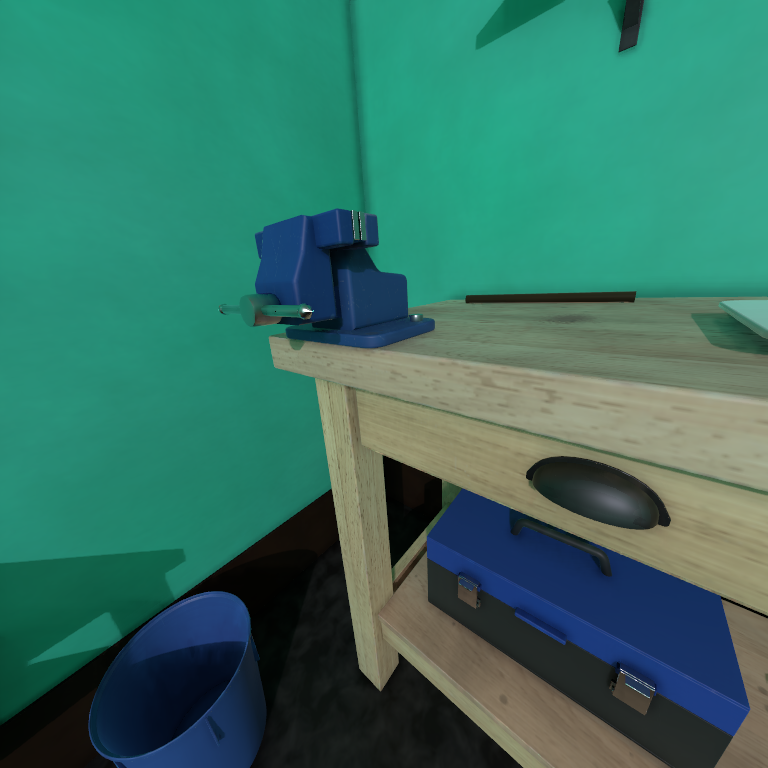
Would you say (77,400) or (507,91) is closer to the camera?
(77,400)

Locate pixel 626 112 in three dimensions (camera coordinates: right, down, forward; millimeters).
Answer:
(423, -474, 513)

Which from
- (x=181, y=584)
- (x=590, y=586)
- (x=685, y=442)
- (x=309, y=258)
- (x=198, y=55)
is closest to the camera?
(x=685, y=442)

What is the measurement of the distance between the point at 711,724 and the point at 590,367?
49.9cm

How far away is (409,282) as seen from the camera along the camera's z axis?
0.90 m

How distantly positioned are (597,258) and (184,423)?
929 mm

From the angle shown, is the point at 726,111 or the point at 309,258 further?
the point at 726,111

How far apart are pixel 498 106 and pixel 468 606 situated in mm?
1009

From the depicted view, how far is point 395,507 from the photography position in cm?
120.9

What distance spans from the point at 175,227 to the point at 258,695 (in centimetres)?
94.5

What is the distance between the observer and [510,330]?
1.129ft

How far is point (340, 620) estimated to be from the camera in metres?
0.82

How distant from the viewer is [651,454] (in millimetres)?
176

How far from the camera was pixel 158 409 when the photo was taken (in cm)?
59.4

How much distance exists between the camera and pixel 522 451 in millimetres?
288

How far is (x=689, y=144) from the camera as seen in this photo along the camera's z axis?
0.48m

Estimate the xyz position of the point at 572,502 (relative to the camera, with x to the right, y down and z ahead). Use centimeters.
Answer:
(15.7, 9.9, 24.5)

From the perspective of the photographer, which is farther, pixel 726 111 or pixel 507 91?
pixel 507 91

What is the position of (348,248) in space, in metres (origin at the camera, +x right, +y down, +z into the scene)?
(-0.036, -0.137, 0.297)

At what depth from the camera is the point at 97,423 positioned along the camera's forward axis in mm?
527

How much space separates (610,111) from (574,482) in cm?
68.0

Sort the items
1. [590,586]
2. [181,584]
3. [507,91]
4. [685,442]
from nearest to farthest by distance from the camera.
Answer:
[685,442] < [590,586] < [507,91] < [181,584]

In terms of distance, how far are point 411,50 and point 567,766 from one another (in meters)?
1.36
